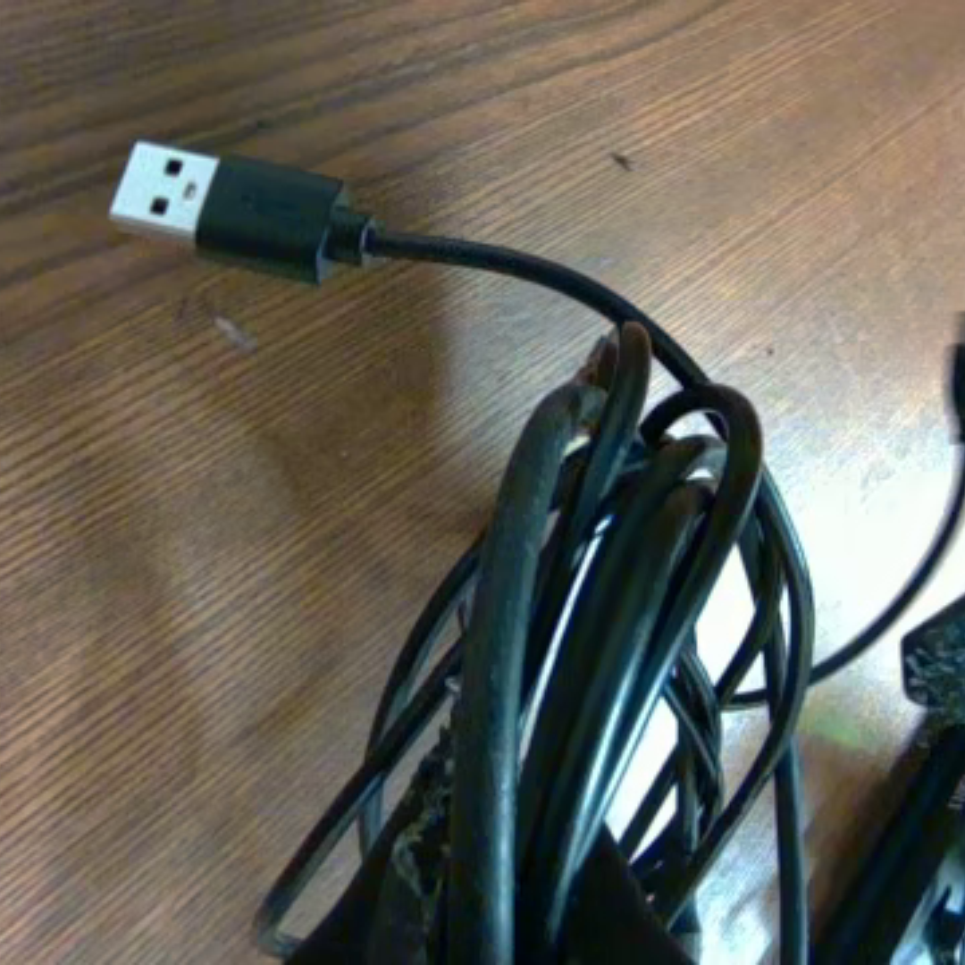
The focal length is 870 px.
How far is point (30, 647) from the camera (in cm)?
16.8
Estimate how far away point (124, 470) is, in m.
0.179
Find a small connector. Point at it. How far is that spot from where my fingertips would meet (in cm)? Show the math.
Where the fingertips would meet: pixel (507, 792), depth: about 9.5 cm
Small connector: pixel (261, 213), depth: about 16.8 cm
Forward = object depth - fingertip depth = 16.8 - 9.5 = 7.3 cm
Right of the fingertips: about -4.8 cm
Down from the fingertips: about -8.6 cm
Distance = sqrt(forward^2 + right^2 + down^2) = sqrt(7.3^2 + (-4.8)^2 + (-8.6)^2) = 12.3 cm
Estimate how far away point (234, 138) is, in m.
0.191
